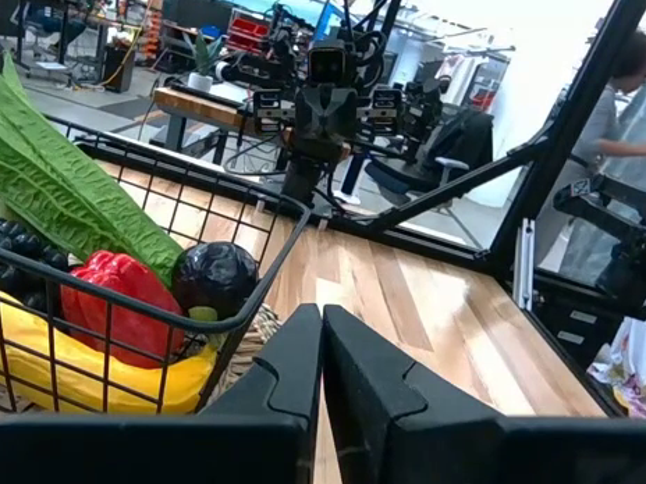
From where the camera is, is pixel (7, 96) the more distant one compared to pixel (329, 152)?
no
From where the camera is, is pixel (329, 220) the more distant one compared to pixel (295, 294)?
yes
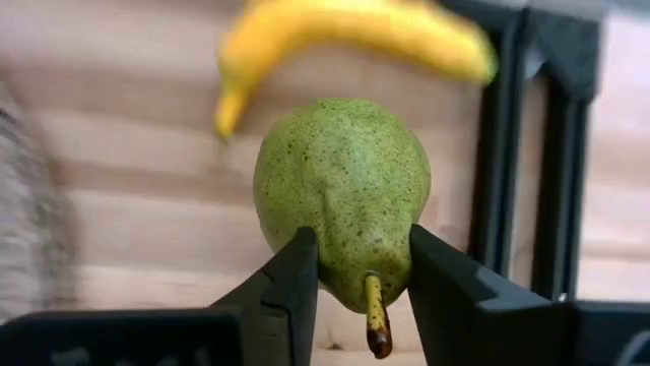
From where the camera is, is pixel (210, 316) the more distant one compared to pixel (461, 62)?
no
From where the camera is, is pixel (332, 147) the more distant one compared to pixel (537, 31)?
no
